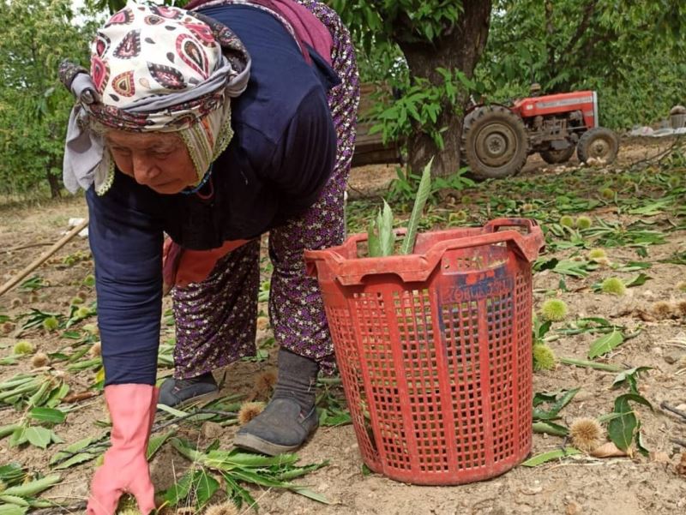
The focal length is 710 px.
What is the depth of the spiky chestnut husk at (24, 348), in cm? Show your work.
Opposite edges: (12, 348), (35, 348)
True span: about 9.0 cm
Apparent span = 35 - 12 = 23 px
Depth = focal length * true span / apparent span = 710 * 9.0 / 23 = 277.8 cm
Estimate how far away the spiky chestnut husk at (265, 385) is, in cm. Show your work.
Opposite edges: (269, 371), (261, 398)
True span: about 8.3 cm
Apparent span = sqrt((269 - 261)^2 + (398 - 371)^2) = 28 px
Depth = focal length * true span / apparent span = 710 * 8.3 / 28 = 210.5 cm
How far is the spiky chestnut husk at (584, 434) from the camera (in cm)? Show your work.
Opposite edges: (587, 417), (587, 452)
True span: about 7.6 cm
Apparent span = 452 - 417 = 35 px
Depth = focal length * true span / apparent span = 710 * 7.6 / 35 = 154.2 cm
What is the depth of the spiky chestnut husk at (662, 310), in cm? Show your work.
Opposite edges: (652, 309), (674, 309)
True span: about 6.7 cm
Apparent span = 674 - 652 = 22 px
Depth = focal length * true span / apparent span = 710 * 6.7 / 22 = 216.2 cm
